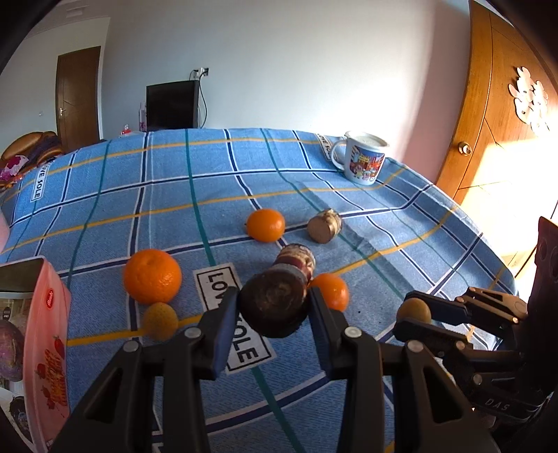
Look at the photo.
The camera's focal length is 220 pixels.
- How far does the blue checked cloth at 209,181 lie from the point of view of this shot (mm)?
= 313
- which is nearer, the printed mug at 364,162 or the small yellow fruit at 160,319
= small yellow fruit
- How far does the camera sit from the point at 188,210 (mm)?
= 248
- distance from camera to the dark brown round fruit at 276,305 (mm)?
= 107
